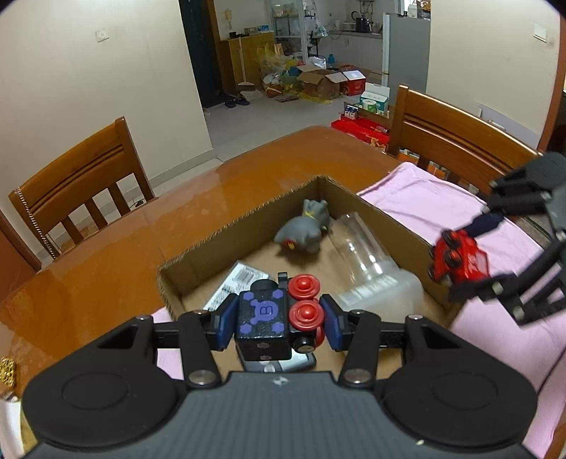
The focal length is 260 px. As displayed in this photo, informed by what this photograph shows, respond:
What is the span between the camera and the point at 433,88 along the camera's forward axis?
1318 mm

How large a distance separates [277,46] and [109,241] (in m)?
3.866

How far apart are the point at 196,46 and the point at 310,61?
5.156 feet

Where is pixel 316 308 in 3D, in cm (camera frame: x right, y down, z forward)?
(1.8, 3.6, 13.0)

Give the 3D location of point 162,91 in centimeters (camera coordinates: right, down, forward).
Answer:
(-82.6, -102.9, 151.3)

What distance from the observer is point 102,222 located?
628mm

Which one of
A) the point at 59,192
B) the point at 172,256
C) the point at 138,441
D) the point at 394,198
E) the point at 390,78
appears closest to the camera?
the point at 138,441

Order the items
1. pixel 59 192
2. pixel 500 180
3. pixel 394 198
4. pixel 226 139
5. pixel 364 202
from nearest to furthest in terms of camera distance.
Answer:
pixel 500 180 → pixel 364 202 → pixel 394 198 → pixel 59 192 → pixel 226 139

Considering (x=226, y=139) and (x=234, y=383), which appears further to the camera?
(x=226, y=139)

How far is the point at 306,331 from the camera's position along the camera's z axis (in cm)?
12.5

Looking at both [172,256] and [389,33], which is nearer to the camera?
[172,256]

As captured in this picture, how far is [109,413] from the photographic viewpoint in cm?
4.0

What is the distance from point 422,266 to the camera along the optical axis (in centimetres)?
26.8

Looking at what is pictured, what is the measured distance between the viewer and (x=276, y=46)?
10.084ft

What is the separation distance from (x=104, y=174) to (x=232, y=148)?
5.573 ft

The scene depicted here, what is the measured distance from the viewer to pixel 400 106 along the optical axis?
51.9 cm

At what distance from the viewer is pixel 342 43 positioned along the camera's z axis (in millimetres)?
3494

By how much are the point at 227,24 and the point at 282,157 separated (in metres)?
3.612

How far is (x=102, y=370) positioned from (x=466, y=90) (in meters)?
1.864

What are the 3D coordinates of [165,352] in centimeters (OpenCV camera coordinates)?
(-13.5, 13.6, 26.9)

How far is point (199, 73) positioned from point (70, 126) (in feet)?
7.804

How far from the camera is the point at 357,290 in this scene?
0.784 ft
